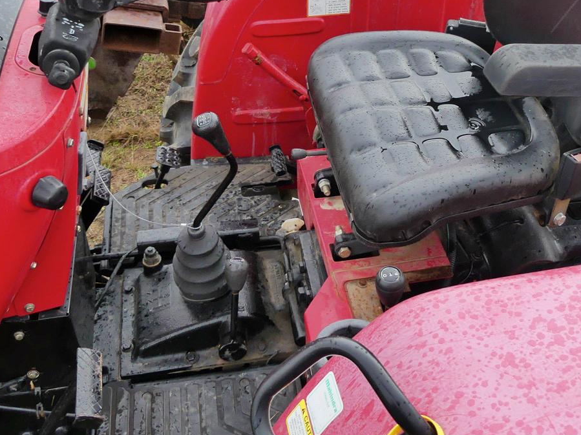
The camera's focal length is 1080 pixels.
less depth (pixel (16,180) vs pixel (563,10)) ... pixel (16,180)
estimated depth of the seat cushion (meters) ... 1.80
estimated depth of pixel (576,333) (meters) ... 1.30
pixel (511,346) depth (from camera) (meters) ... 1.30
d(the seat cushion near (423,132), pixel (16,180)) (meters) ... 0.67
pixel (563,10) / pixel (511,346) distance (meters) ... 0.75
